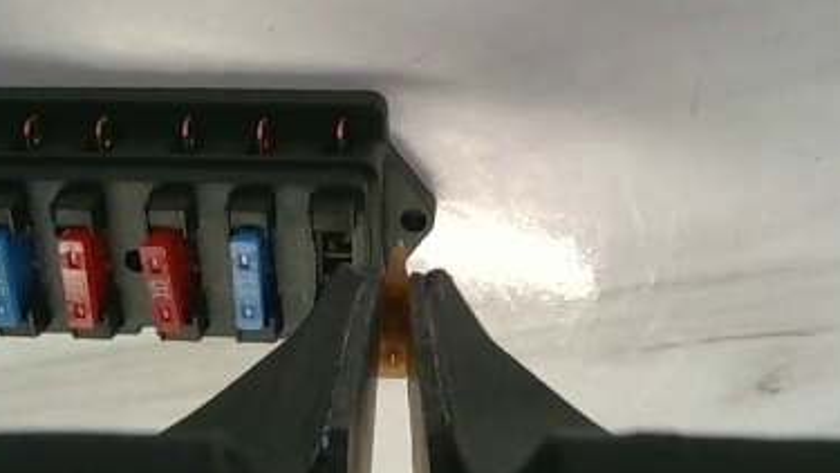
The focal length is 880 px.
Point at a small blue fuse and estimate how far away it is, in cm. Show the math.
Pixel: (3, 252)
Opposite edges: (5, 229), (5, 328)
Span in the image = 328 - 229 = 99 px
Actual span ≈ 1.9 cm
Depth = focal length × actual span / span in the image = 880 × 1.9 / 99 = 16.9 cm
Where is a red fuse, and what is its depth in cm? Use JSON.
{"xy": [166, 258], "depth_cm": 15.7}
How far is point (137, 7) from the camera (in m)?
0.177
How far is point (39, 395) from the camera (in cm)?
22.0
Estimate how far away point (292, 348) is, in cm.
10.3
